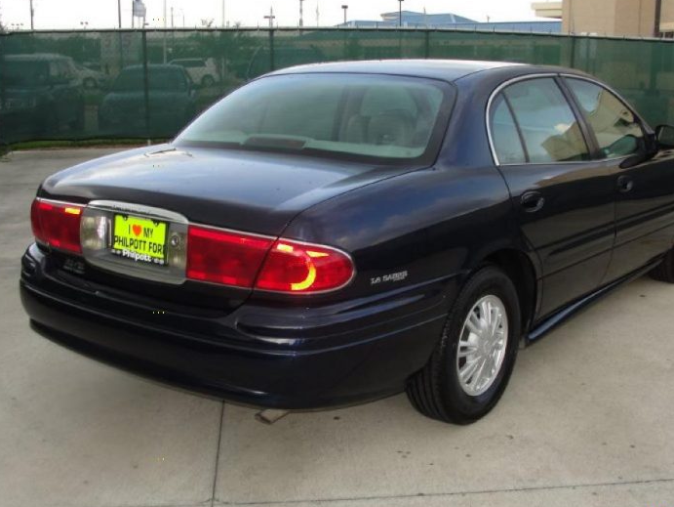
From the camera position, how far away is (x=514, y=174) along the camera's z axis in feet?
11.7

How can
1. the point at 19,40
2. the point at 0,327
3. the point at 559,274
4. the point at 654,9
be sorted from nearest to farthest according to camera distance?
the point at 559,274, the point at 0,327, the point at 19,40, the point at 654,9

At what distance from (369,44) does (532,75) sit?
967cm

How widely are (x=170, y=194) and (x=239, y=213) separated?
32 cm

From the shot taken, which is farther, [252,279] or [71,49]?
[71,49]

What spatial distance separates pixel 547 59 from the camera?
545 inches

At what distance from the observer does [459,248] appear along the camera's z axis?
316 centimetres

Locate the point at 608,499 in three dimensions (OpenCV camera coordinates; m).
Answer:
(0.99, 0.90, 2.95)

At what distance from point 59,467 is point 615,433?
230 centimetres

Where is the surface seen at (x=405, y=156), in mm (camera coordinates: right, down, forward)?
(279, -394, 3312)

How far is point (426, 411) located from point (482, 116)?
1.29 meters

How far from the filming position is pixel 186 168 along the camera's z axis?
3237 mm

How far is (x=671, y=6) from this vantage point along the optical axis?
995 inches

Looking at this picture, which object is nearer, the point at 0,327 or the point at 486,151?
the point at 486,151

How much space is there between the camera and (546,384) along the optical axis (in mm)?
3958

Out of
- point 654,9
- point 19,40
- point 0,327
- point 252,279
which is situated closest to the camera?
point 252,279

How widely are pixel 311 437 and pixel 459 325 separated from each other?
810mm

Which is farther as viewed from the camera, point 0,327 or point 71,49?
point 71,49

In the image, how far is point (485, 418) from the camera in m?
3.60

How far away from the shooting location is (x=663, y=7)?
25700mm

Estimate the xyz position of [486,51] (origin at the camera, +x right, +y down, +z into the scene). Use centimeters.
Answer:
(248, -336, 1349)

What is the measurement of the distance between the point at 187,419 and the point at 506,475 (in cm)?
140

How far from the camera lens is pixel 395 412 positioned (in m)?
3.67
